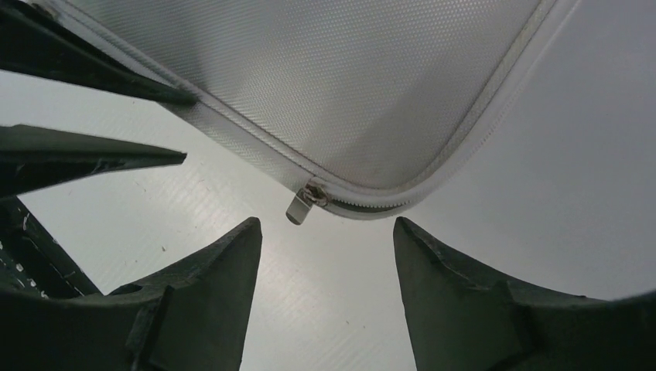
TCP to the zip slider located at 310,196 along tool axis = 1 cm
